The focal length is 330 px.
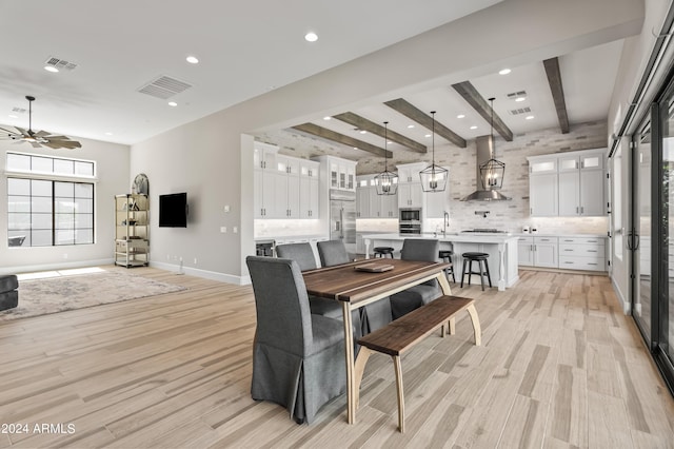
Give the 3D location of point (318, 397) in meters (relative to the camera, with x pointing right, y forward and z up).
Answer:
(-0.12, 2.09, -1.09)

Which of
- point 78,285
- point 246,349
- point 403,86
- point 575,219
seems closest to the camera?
point 246,349

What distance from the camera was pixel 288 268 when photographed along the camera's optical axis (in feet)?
6.46

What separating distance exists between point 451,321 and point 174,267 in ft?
21.8

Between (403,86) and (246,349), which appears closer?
(246,349)

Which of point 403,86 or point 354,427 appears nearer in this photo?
point 354,427

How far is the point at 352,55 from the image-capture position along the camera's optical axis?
4277 mm

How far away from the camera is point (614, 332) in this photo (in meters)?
3.55

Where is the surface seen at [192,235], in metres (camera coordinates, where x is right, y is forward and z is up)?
(-3.18, 7.32, -0.24)

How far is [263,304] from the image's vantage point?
2.21 metres

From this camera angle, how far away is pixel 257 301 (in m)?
2.27

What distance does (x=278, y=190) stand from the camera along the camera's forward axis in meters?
7.70

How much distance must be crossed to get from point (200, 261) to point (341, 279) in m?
5.29

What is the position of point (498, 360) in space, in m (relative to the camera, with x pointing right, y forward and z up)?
(1.40, 2.88, -1.18)

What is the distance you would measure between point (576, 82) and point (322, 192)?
5702 mm

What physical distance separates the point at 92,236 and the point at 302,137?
627 cm

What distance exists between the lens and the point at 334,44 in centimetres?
402

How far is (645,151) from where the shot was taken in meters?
3.40

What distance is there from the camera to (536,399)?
7.41ft

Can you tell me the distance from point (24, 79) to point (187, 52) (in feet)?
9.51

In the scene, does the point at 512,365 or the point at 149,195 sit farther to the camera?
the point at 149,195

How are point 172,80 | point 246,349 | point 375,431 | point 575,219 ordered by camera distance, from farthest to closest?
1. point 575,219
2. point 172,80
3. point 246,349
4. point 375,431

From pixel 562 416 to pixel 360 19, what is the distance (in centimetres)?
385
